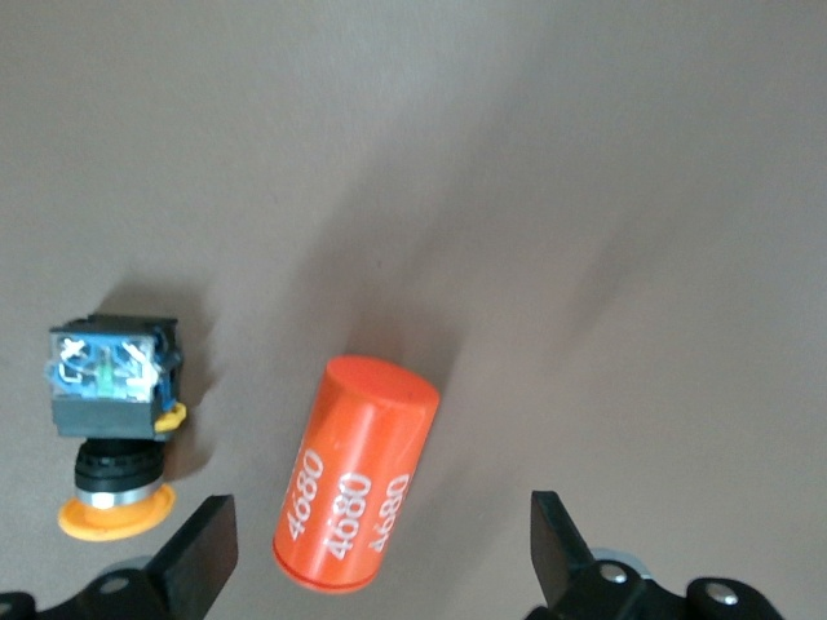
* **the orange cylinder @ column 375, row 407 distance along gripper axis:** 0.012 meters
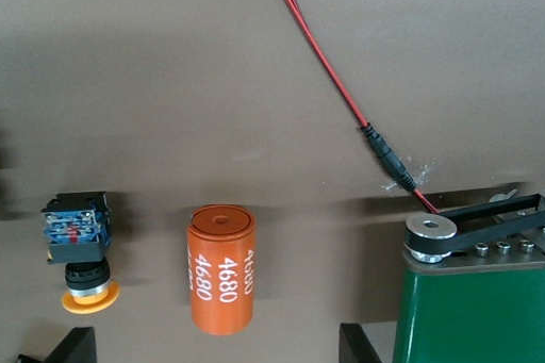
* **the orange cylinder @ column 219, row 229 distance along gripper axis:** 0.100 meters
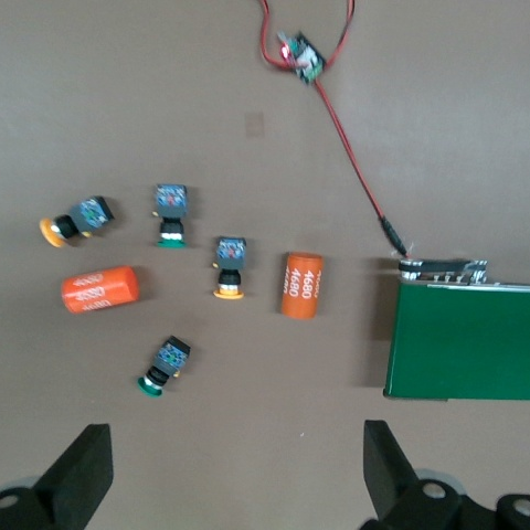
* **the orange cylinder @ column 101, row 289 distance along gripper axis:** 0.360 meters
